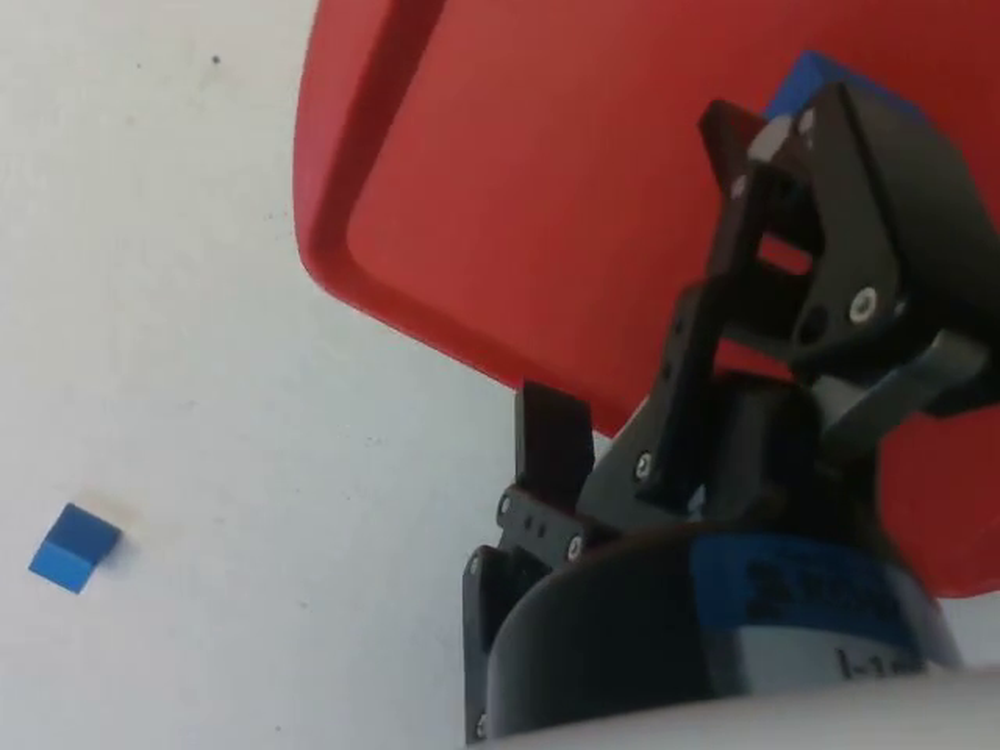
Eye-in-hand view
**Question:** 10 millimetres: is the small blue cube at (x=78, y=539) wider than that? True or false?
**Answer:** true

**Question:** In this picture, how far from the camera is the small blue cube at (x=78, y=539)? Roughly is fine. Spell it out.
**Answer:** five hundred six millimetres

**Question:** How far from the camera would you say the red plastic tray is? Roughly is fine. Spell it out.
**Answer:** three hundred seventy-five millimetres

